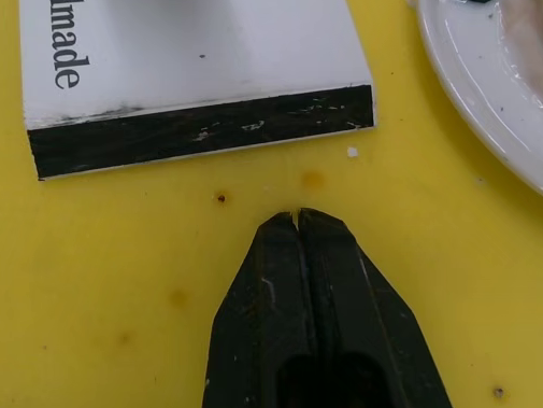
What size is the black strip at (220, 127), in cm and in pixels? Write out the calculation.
Physical span: about 8.3 cm
Edge pixels: (33, 154), (372, 107)
Span in pixels = sqrt((372 - 33)^2 + (154 - 107)^2) = 342 px
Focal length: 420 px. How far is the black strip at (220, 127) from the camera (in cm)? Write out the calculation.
Depth = focal length * physical span / span in pixels = 420 * 8.3 / 342 = 10.2 cm
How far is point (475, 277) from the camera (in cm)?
10.3
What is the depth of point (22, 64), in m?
0.103
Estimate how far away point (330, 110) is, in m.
0.108
